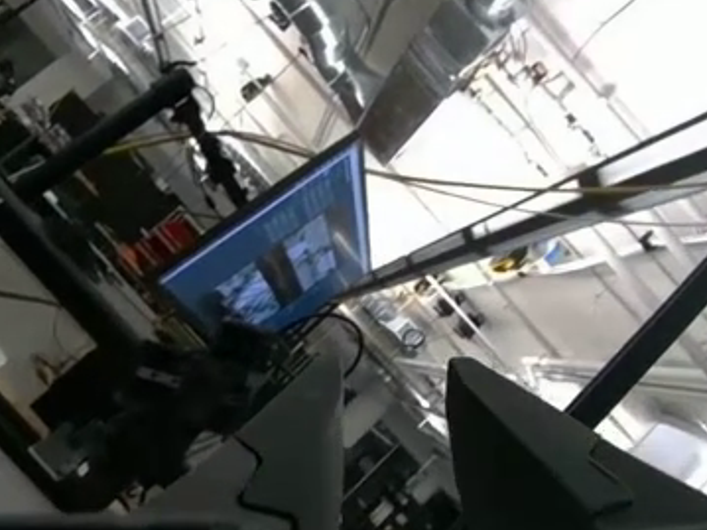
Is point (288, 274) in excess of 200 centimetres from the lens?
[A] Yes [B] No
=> B
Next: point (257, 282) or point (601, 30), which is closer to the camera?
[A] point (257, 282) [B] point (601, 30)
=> A
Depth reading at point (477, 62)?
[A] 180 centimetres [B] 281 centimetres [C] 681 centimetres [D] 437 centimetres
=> B
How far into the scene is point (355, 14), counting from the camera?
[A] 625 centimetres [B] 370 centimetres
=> B
